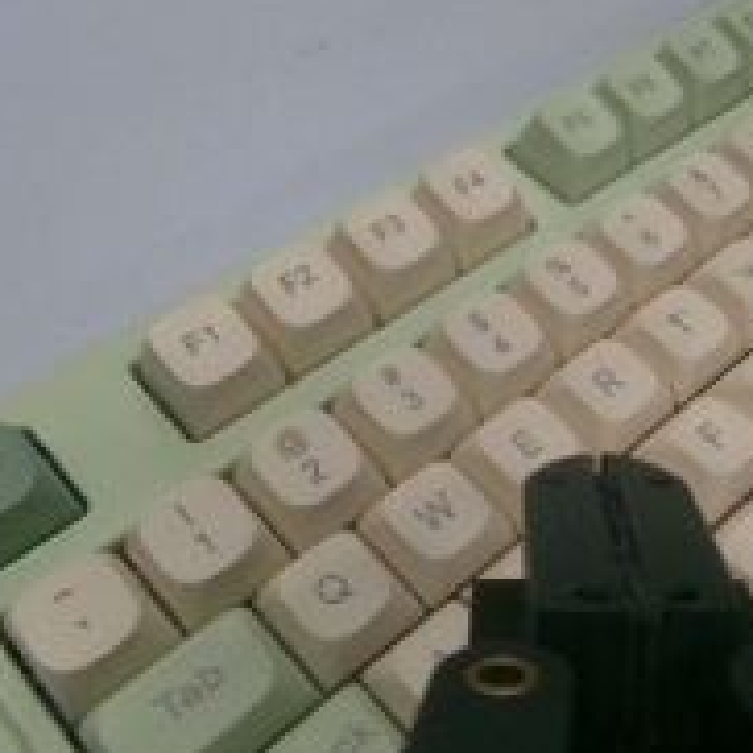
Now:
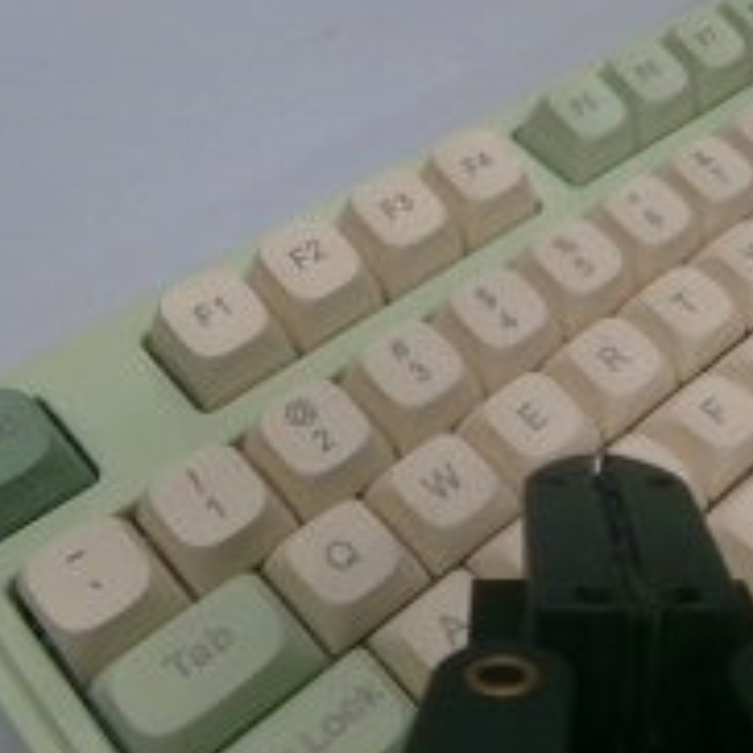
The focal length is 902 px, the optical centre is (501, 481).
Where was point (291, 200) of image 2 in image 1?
[283, 217]
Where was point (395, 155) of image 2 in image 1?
[386, 174]
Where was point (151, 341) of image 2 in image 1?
[139, 370]
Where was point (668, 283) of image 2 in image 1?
[663, 304]
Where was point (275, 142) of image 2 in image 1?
[266, 158]
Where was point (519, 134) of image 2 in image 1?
[511, 151]
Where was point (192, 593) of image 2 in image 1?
[182, 630]
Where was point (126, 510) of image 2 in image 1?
[114, 545]
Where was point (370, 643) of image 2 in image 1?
[363, 678]
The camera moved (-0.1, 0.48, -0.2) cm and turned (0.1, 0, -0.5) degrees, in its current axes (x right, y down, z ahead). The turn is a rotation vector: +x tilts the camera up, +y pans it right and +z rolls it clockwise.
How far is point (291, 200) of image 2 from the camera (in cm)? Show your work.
Match in image 1: (283, 217)
Lens distortion: small
Corrected for the turn = (283, 217) rotated by (-0.1, 0, 0.5) degrees = (285, 217)
Parallax in y = 217 - 200 = 17 px
Pixels from centre = 217 - 481 = -264 px
Depth = (focal length × move down - pixels from centre × move ahead) / parallax = (902 × 0.48 - (-264) × (-0.2)) / 17 = (432.96 - 52.8) / 17 = 380.16 / 17 = 22.4 cm
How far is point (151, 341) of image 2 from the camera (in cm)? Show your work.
Match in image 1: (139, 370)
Lens distortion: small
Corrected for the turn = (139, 370) rotated by (-0.1, 0, 0.5) degrees = (140, 368)
Parallax in y = 368 - 341 = 27 px
Pixels from centre = 368 - 481 = -113 px
Depth = (focal length × move down - pixels from centre × move ahead) / parallax = (902 × 0.48 - (-113) × (-0.2)) / 27 = (432.96 - 22.6) / 27 = 410.36 / 27 = 15.2 cm
